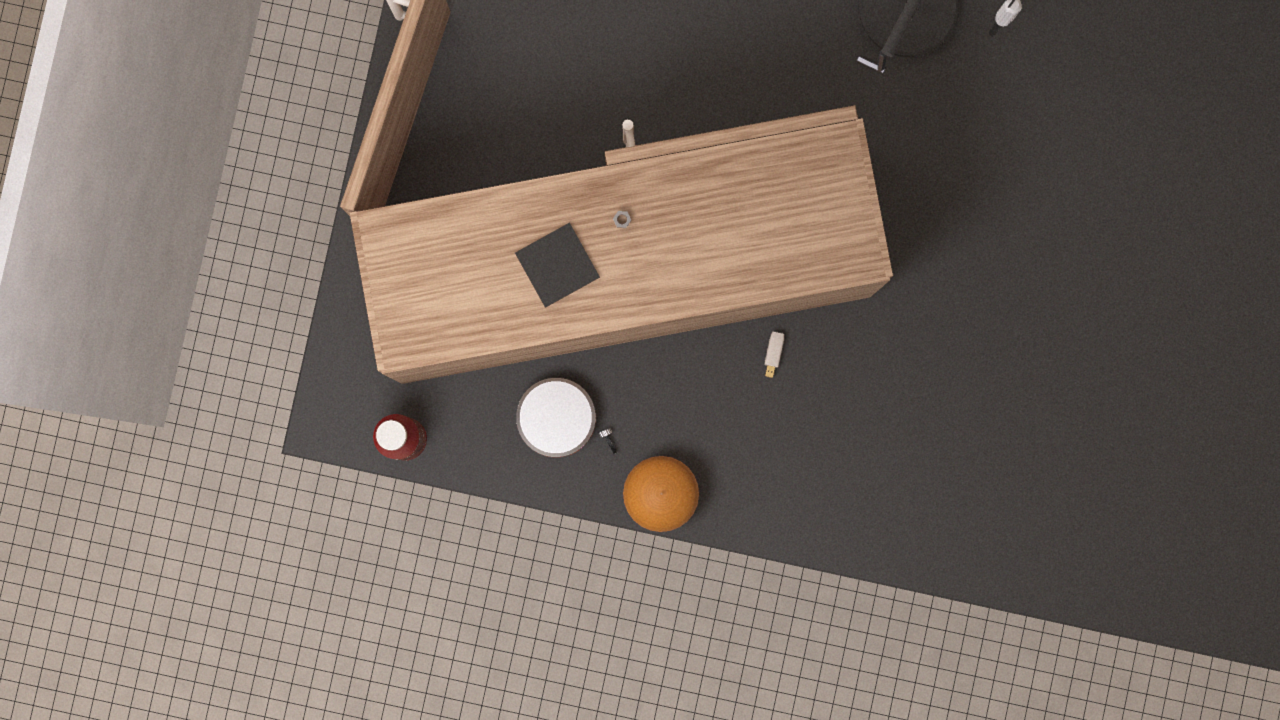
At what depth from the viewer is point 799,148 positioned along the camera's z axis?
2350 millimetres

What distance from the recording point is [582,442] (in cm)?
250.1

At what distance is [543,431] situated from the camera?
2.501m

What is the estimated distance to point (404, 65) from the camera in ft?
7.762

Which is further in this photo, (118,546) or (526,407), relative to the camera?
(118,546)

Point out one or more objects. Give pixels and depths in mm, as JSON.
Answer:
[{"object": "plug", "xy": [773, 353], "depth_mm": 2529}, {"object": "tile", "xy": [557, 265], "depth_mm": 2338}]

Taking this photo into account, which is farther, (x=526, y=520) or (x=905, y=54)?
(x=526, y=520)

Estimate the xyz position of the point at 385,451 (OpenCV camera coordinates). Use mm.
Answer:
(-263, 95, 2417)

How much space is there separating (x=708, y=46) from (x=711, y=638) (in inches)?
42.17

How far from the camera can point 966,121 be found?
100.66 inches

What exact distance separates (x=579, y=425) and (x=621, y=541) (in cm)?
86.3

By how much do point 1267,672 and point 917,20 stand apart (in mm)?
1276

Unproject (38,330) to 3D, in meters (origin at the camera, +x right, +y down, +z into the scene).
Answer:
(-0.663, -0.033, 2.579)

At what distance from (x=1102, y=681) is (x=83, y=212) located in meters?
1.585

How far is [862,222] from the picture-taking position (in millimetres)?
2345

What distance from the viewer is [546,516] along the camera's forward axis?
3345 mm

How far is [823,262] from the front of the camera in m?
2.343

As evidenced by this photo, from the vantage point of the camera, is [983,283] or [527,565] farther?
[527,565]
